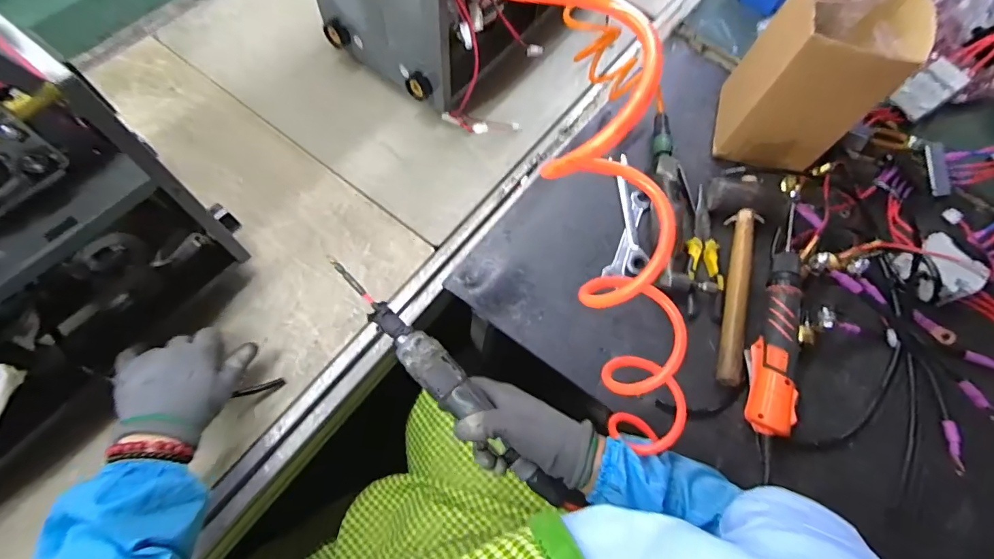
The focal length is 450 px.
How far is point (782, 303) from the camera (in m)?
0.545
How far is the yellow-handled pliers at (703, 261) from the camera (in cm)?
61.9
